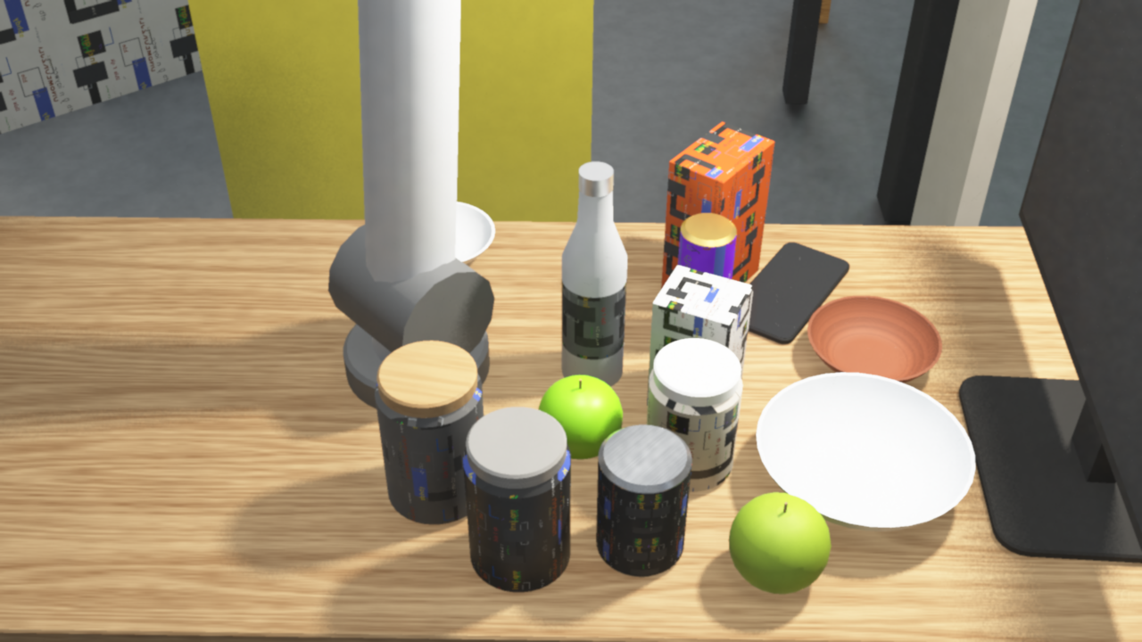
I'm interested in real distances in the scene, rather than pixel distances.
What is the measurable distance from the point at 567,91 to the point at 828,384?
1.22m

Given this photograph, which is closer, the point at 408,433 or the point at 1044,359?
the point at 408,433

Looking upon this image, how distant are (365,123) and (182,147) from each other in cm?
233.1

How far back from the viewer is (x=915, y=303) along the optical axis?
1.29 m

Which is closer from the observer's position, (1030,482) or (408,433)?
(408,433)

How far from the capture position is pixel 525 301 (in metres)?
1.29

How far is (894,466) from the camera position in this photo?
1.11 metres

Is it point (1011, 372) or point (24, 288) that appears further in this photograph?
point (24, 288)

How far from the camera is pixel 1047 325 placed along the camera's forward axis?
126.5cm

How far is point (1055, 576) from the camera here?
1.02 m

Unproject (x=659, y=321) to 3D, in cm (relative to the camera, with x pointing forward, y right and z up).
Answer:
(110.0, 7.9, 0.0)

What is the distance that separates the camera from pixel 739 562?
0.98 m

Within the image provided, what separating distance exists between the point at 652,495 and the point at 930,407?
0.32 metres

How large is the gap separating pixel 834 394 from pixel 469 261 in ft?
1.36

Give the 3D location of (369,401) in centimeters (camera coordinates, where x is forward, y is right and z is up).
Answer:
(116.0, -19.0, -7.6)

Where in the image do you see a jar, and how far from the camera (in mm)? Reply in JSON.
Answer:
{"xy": [427, 428], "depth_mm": 976}

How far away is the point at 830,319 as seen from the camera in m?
1.24

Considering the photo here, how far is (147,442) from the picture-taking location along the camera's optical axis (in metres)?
1.13
